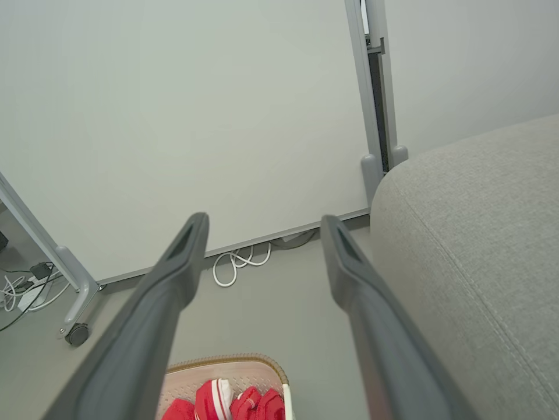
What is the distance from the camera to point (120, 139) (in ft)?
2.273

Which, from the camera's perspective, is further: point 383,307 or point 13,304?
point 13,304

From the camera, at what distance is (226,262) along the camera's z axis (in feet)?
3.101

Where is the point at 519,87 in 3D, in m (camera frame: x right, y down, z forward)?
(0.573, -0.292, 0.677)

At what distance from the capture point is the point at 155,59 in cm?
60.9

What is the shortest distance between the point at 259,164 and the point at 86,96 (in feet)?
1.443

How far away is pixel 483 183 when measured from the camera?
33.5cm

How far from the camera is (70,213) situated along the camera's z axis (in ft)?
2.599

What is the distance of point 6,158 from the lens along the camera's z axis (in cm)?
69.9

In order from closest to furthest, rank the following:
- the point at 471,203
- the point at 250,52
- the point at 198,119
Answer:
the point at 471,203, the point at 250,52, the point at 198,119

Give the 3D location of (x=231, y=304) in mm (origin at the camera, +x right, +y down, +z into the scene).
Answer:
(-135, 262, 788)

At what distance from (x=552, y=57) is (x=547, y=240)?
67.8 cm

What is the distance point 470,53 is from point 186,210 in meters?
0.796

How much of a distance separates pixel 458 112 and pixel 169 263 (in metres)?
0.823

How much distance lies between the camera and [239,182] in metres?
0.771

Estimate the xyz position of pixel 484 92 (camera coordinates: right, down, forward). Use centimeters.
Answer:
(48.8, -28.0, 68.2)

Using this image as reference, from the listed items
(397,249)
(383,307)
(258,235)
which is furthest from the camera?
(258,235)

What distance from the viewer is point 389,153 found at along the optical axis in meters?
0.758

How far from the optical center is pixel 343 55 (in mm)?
628

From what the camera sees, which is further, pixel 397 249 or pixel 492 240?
pixel 397 249

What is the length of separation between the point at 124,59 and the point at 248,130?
31.5 cm

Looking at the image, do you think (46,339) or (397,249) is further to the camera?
(46,339)

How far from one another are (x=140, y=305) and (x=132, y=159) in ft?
2.484
